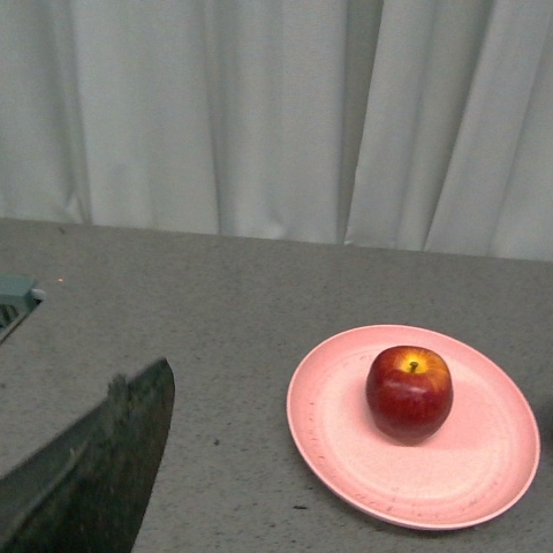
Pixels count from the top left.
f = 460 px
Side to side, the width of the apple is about 7.2 centimetres.
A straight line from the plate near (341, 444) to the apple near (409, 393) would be 8.2 centimetres long.
